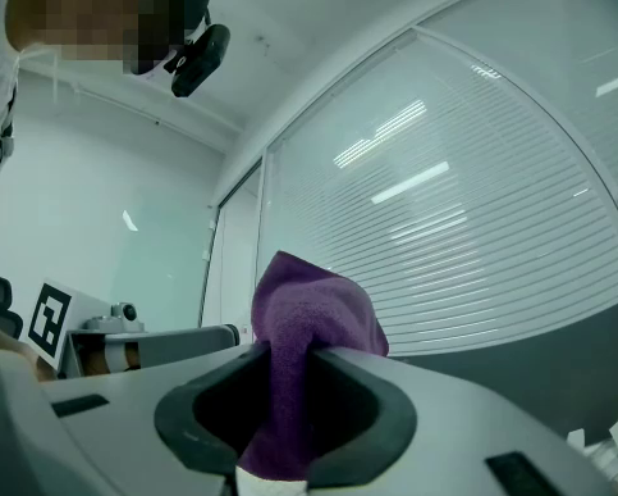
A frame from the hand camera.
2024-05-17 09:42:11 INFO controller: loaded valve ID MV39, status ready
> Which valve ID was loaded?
MV39
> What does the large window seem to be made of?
Glass
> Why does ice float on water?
Ice floats because it is less dense than liquid water.
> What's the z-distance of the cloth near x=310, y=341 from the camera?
9.6 centimeters
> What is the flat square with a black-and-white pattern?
It looks like a printed visual marker.
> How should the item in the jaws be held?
Pinch a fold firmly
